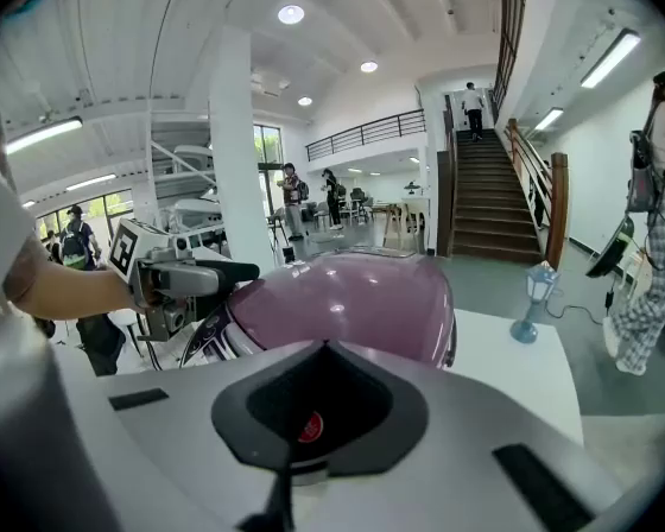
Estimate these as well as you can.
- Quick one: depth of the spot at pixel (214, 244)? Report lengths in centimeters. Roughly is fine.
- 426 centimeters
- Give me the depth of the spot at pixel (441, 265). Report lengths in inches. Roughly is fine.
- 77 inches
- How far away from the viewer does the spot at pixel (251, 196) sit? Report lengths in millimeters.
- 1137 millimeters
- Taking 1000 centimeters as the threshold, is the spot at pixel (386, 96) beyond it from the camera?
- No
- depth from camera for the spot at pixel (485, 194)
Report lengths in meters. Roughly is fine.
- 2.37 meters
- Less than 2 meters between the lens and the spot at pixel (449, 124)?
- No
